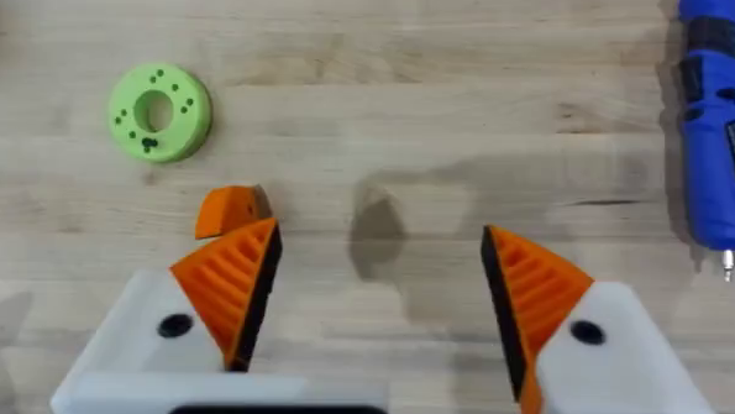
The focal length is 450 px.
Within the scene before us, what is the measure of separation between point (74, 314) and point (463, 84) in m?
0.419

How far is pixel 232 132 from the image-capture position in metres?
0.412

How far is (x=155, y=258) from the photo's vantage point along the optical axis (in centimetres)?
42.0

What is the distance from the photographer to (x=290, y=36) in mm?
407

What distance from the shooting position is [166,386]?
4.56 inches

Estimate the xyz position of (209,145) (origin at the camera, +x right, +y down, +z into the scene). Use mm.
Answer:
(-145, -57, 415)

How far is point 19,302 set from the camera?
435 mm

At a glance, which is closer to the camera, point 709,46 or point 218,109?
point 709,46

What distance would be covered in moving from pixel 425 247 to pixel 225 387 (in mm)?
293

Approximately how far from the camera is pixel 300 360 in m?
0.406

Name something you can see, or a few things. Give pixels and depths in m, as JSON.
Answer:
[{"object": "blue screwdriver", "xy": [718, 114], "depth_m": 0.334}, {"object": "lime-green disc", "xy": [159, 110], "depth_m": 0.413}]

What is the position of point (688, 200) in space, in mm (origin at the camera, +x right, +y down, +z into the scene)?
(253, -5, 356)

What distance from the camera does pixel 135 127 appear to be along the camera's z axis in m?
0.400

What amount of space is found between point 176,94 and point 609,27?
0.375 metres

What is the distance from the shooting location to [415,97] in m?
0.395

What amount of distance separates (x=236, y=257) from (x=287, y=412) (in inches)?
3.02

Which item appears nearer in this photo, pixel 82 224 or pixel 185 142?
pixel 185 142

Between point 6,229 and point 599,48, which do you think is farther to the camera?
point 6,229
